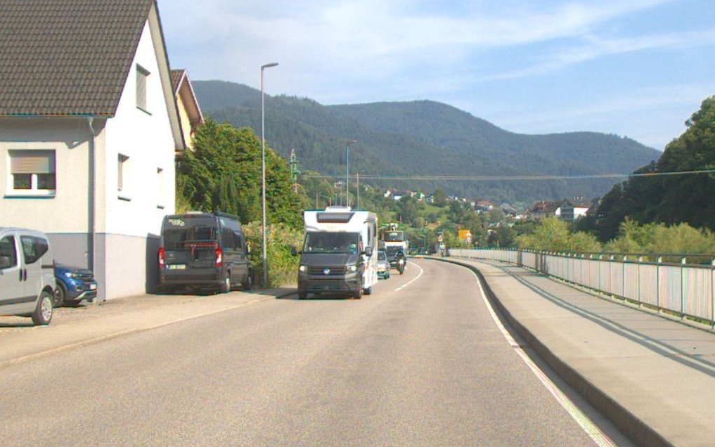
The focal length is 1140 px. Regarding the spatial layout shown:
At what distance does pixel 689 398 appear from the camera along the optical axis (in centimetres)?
1039

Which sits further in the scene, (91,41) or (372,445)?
(91,41)

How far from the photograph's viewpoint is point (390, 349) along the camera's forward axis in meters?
18.0

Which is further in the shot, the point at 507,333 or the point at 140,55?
the point at 140,55

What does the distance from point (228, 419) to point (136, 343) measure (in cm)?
887

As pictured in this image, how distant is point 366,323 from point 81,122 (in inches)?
493

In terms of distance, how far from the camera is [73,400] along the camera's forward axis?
39.0 feet

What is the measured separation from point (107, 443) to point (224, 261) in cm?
2736

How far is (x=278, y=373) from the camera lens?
1433 cm

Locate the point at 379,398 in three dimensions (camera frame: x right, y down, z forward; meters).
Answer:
(0.24, 1.79, 12.16)

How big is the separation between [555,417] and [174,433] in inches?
141

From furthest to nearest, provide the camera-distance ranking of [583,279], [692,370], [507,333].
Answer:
[583,279], [507,333], [692,370]

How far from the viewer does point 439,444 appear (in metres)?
9.14

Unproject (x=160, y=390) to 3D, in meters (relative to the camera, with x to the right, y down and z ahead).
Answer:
(-2.15, 1.75, 12.60)

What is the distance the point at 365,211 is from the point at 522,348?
21069 millimetres

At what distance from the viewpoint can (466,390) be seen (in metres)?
12.9

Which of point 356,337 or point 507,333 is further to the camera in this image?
point 507,333

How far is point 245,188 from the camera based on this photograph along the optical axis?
68064 millimetres

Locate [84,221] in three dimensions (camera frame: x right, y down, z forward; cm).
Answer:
(-764, -7, 3252)

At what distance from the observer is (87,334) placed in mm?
19627

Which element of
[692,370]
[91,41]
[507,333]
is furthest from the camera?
[91,41]

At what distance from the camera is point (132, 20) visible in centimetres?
3591

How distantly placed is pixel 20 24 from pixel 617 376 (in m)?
28.1
